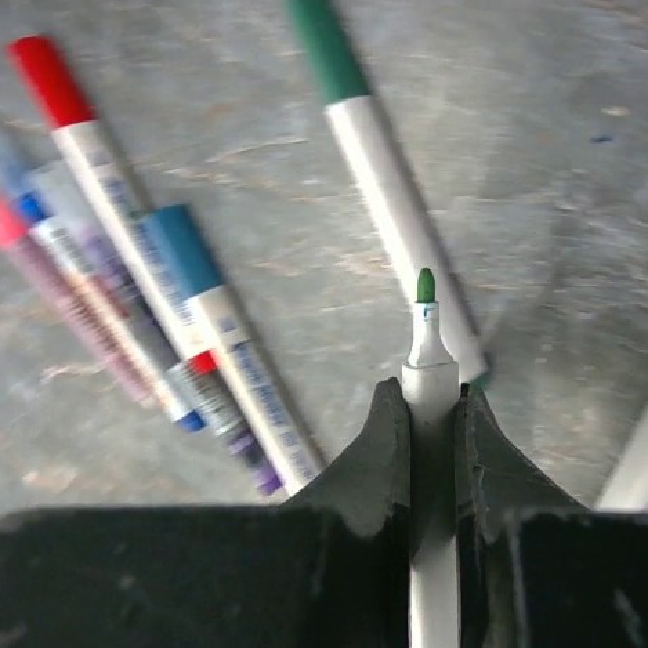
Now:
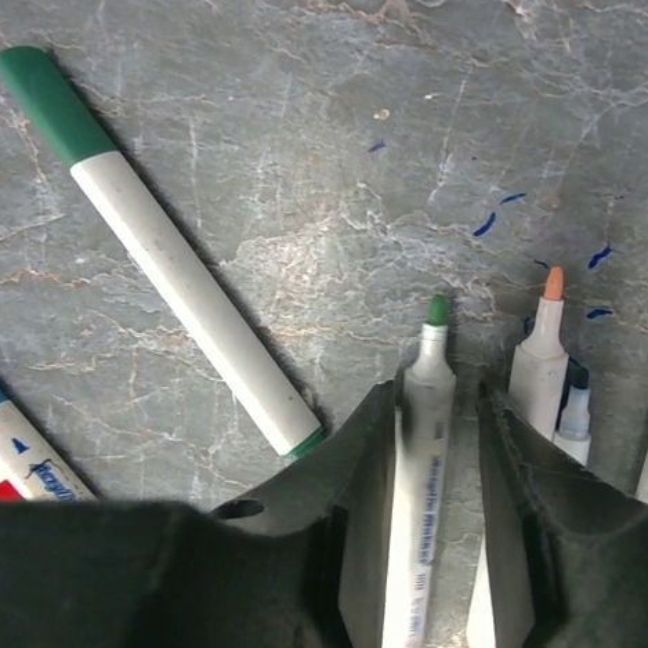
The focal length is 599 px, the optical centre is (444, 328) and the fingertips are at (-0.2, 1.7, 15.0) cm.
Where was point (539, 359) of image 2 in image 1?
out of view
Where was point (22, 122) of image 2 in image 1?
[290, 52]
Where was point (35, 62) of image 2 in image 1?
[317, 1]
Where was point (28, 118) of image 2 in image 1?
[297, 50]
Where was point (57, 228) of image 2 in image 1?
[296, 150]
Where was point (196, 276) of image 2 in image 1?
[412, 219]
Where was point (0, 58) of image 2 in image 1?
out of view
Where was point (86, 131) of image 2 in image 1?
[348, 73]
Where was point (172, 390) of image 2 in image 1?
[361, 308]
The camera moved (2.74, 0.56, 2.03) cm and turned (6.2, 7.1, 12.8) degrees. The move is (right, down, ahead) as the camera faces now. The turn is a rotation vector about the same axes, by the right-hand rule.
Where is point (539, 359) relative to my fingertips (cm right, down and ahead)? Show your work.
Same point in image 1: out of view, so can't triangulate
Estimated depth ~ 14.1 cm
Right of the camera = (x - centre x) * depth / focal length = (539 - 444) * 14.1 / 599 = 2.2 cm
Down from the camera = (y - centre y) * depth / focal length = (359 - 328) * 14.1 / 599 = 0.7 cm
Offset = (right, down, depth) - fingertips = (2.2, 0.7, 14.1) - (-0.2, 1.7, 15.0) = (2.4, -1.0, -0.9) cm
Is that point where the fingertips would close? maybe
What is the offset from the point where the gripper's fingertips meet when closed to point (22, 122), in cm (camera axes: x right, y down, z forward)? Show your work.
Same point in image 1: (290, 52)
Lens distortion: small
With the camera's turn undone = (290, 52) rotated by (-6.2, -7.1, -12.8) degrees = (165, 165)
Parallax in x = 165 - 22 = 143 px
Pixels from centre = 165 - 444 = -279 px
Depth = (focal length * move right - pixels from centre * move ahead) / parallax = (599 * 2.74 - (-279) * 2.03) / 143 = (1641.26 - (-566.37)) / 143 = 2207.63 / 143 = 15.4 cm
Right of the camera ~ -11.0 cm
Down from the camera ~ -5.4 cm
Offset = (right, down, depth) - fingertips = (-11.0, -5.4, 15.4) - (-0.2, 1.7, 15.0) = (-10.8, -7.1, 0.4) cm
Is that point where the fingertips would close? no
